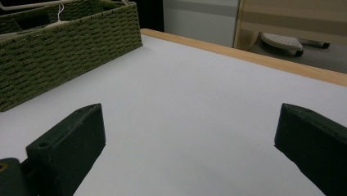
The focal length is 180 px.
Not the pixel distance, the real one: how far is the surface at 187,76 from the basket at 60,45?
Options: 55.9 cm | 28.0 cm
28.0 cm

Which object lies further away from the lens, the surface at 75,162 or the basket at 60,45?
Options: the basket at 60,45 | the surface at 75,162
the basket at 60,45

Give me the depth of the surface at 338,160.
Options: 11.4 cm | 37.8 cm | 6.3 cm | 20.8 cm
6.3 cm

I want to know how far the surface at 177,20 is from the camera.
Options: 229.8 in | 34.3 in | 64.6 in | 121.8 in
64.6 in

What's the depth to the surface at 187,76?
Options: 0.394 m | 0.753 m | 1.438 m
0.394 m

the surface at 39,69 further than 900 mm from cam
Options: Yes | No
No

